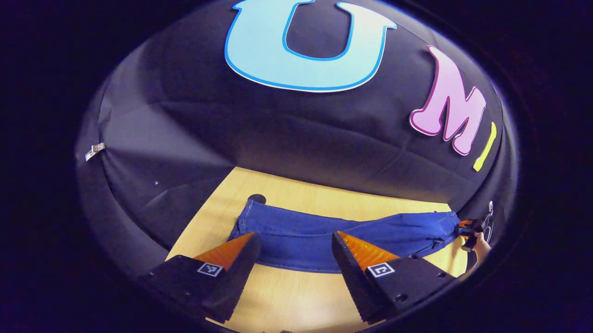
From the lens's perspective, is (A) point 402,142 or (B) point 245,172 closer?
(A) point 402,142

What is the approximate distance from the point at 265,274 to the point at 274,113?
0.379m

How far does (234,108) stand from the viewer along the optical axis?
270 millimetres

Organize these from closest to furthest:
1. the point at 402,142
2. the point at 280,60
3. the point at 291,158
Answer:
the point at 280,60
the point at 402,142
the point at 291,158

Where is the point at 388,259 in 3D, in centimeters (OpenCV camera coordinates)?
(6.8, 7.6, 7.3)

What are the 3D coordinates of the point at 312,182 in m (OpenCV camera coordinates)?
(0.053, 0.050, 0.477)

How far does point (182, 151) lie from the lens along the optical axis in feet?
1.165

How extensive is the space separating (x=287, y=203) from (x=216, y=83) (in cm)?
39.2

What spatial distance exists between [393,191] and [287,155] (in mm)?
400

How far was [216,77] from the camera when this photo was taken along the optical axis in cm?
20.6

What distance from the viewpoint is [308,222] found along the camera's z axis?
35.9cm

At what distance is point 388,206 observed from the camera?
44.4 cm

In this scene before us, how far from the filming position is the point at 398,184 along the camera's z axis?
40.5 centimetres

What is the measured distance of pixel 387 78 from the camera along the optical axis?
0.596ft

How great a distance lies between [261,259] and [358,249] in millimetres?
248

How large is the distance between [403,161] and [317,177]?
0.852 ft

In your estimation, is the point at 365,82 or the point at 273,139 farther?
the point at 273,139

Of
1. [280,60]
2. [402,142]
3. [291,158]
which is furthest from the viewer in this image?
[291,158]

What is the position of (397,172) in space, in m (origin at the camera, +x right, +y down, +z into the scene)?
(0.297, 0.011, 0.360)

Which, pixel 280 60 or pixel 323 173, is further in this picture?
pixel 323 173

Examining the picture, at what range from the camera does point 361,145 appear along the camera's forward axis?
31.0 cm

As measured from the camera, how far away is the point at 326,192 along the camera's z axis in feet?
1.560

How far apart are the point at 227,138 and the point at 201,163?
165mm
